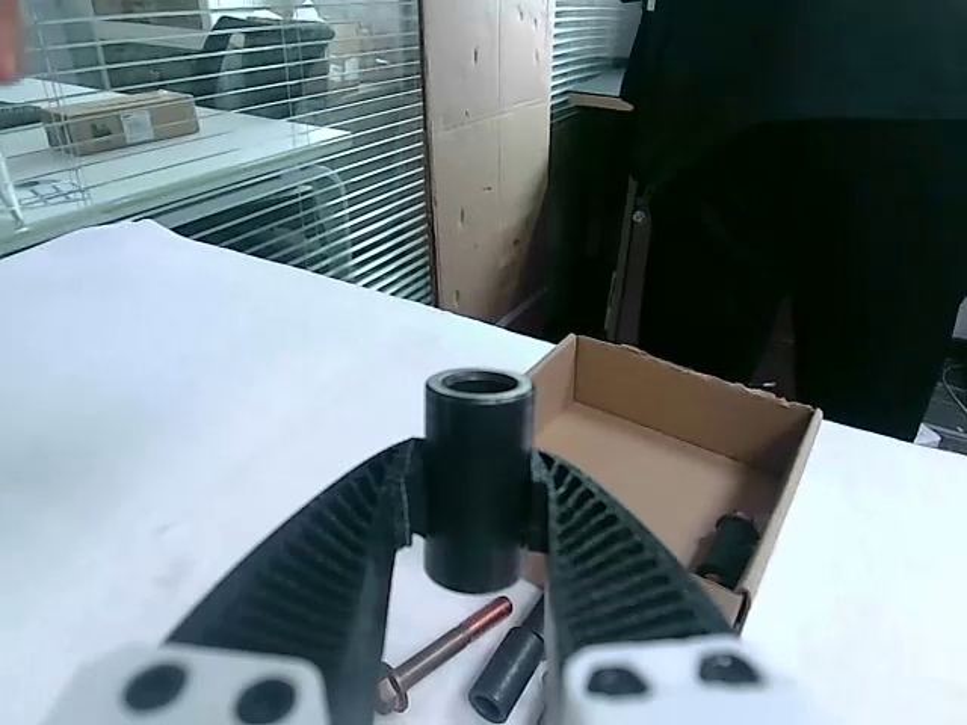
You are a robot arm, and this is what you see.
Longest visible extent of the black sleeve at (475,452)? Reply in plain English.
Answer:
Around 43mm long.
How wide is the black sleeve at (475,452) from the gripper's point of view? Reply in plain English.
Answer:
I'd put it at 19mm.
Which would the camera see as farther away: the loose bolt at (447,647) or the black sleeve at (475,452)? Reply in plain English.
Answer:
The loose bolt is further.
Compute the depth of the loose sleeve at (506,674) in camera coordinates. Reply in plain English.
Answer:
274mm.
